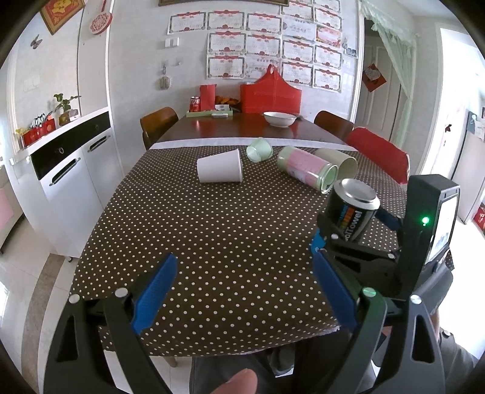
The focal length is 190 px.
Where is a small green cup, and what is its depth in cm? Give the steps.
Pixel: (260, 151)
Edge pixels: (249, 159), (269, 143)
Size in pixels = √((269 - 249)² + (159 - 143)²) = 26 px
Physical size ≈ 6.9 cm
Distance from the camera = focal length × physical size / size in pixels = 190 × 6.9 / 26 = 50.4 cm
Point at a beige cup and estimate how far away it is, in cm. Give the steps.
Pixel: (223, 167)
Edge pixels: (218, 154), (220, 182)
Size in pixels = √((220 - 218)² + (182 - 154)²) = 28 px
Physical size ≈ 5.8 cm
Distance from the camera = focal length × physical size / size in pixels = 190 × 5.8 / 28 = 39.4 cm
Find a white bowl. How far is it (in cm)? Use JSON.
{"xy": [278, 119], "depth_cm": 82.6}
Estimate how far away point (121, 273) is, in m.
0.206
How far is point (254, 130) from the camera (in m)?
0.769
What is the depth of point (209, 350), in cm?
16.6
